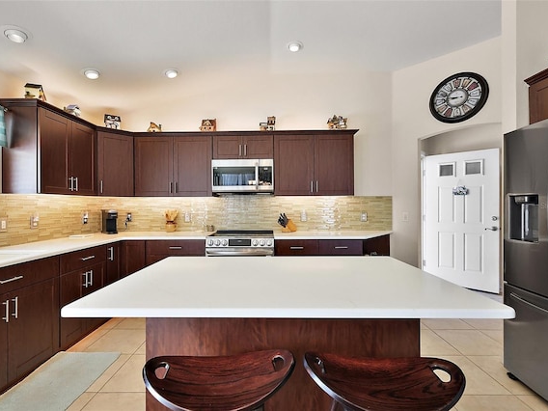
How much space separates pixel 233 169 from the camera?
405 cm

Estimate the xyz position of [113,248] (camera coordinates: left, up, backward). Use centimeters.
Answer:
(188, -50, -354)

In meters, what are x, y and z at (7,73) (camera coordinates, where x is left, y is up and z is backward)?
(2.50, 1.23, -2.82)

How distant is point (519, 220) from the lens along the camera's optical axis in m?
2.28

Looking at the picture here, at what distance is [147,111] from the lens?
14.3 ft

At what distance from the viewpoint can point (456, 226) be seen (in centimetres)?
466

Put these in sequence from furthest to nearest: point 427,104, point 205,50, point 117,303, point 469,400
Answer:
point 427,104, point 205,50, point 469,400, point 117,303

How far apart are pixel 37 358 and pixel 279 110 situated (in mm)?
3782

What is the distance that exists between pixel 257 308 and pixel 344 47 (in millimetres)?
3464

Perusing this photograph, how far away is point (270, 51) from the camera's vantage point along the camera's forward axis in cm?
359

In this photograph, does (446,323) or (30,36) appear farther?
(446,323)

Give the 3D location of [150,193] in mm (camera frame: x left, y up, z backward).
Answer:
(1665, 162, -4087)

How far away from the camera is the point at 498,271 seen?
426cm

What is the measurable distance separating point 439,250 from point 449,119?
205 centimetres

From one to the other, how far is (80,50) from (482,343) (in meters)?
4.65

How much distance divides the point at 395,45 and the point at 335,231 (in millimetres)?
2374

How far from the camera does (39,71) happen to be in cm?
298

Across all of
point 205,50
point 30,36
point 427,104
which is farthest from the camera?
point 427,104

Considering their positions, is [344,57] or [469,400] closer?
[469,400]

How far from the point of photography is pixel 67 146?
126 inches

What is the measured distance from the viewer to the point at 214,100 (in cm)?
437

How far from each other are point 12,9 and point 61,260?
197 cm

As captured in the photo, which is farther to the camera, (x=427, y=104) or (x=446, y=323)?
(x=427, y=104)
